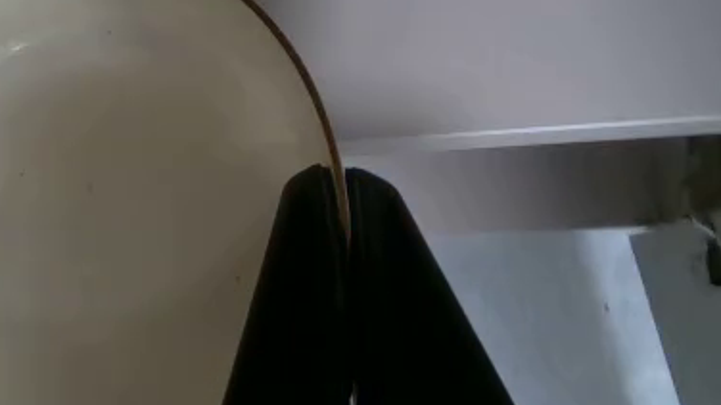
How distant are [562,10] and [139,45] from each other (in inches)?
4.54

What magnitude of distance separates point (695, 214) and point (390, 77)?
304 millimetres

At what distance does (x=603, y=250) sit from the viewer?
1.864 ft

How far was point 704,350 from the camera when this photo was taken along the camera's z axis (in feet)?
1.37

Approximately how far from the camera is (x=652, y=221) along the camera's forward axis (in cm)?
45.2

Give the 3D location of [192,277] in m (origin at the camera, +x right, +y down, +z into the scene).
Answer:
(-0.041, 0.018, 0.149)

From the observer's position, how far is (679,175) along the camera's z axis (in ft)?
1.43

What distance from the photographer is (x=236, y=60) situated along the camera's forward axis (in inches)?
5.64

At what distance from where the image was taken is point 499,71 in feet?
0.59

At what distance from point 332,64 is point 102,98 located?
6.6 centimetres

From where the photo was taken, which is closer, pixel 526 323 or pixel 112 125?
pixel 112 125

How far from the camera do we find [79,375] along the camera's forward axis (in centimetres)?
15.2

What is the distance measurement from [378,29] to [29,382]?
0.14 m

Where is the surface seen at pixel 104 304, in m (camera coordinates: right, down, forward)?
(-0.065, 0.026, 0.153)

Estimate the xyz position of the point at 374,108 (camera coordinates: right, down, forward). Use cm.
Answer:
(0.4, -2.7, 18.1)

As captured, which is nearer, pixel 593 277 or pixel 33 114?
pixel 33 114

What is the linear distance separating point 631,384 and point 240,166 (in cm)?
51.9

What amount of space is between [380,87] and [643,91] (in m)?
0.07

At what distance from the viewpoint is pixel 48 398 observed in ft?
0.50

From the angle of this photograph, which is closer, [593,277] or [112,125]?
[112,125]

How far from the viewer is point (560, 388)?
0.57m
